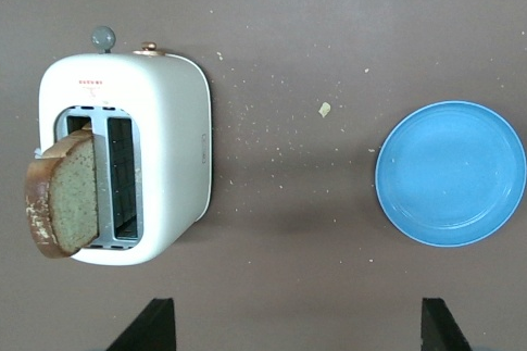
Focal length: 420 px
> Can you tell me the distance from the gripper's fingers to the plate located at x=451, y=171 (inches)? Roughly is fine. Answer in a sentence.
Measured at the fingertips, my distance to the plate located at x=451, y=171 is 18 inches.
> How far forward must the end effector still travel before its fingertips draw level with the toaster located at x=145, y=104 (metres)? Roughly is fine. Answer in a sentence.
The forward distance from the fingertips along the approach axis to the toaster located at x=145, y=104 is 0.26 metres.
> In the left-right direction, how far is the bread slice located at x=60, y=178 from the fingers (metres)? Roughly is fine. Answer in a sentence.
Compared with the fingertips, the bread slice located at x=60, y=178 sits off to the side by 0.23 metres to the left.
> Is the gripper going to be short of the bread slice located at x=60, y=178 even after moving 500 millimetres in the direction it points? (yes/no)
No.
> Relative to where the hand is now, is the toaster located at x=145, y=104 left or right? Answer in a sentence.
Measured against the claw, the toaster located at x=145, y=104 lies left.
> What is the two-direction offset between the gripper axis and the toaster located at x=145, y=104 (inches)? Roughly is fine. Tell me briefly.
It's 7 inches to the left and 3 inches up.
